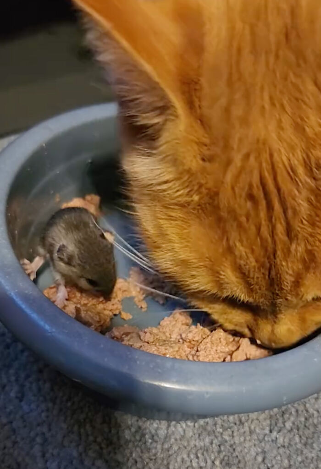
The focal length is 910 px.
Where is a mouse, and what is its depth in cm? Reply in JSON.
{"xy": [75, 253], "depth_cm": 43.9}
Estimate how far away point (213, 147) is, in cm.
32.3
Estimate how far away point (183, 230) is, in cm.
33.9
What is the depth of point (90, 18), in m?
0.294
